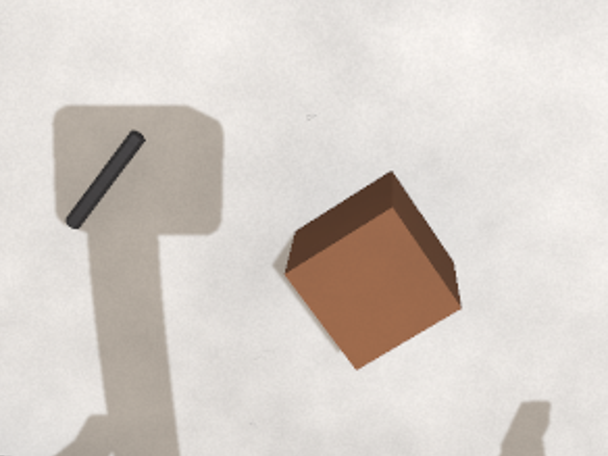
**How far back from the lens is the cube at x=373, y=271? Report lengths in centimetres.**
23.2 cm

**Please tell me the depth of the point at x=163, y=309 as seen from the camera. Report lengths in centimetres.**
27.3 cm

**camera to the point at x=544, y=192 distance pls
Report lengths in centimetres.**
25.4 cm

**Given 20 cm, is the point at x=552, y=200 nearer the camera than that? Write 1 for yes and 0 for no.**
0

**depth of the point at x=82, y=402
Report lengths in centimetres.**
28.5 cm

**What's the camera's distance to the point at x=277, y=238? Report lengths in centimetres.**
26.4 cm

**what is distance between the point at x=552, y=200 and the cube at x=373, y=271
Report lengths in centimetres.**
5.6 cm

